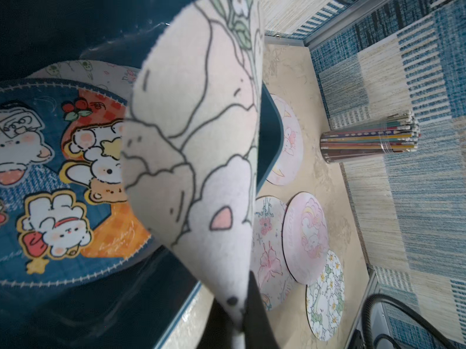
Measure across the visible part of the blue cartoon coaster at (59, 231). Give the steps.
Actual size ≈ 17.6 cm
Edge pixels: (61, 79), (61, 285)
Size in the image = 285 - 79 = 206 px
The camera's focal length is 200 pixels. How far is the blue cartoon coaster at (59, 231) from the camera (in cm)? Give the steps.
Distance = focal length · actual size / size in the image = 200 · 17.6 / 206 = 17.1 cm
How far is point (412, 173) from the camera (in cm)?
51.4
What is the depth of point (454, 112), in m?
0.431
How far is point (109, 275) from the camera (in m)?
0.197
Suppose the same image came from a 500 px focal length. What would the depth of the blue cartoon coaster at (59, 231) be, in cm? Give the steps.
Distance = focal length · actual size / size in the image = 500 · 17.6 / 206 = 42.7 cm
